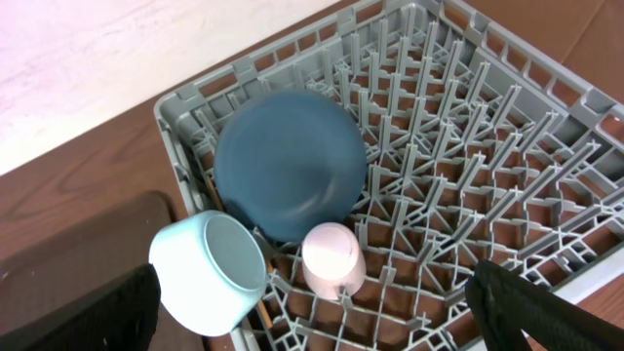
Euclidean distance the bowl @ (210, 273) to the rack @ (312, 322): 17.4 centimeters
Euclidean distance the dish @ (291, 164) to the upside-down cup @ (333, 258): 11.7 centimeters
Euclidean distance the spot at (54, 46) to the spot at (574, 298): 76.1 centimeters
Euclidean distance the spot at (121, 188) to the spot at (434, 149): 49.7 centimeters
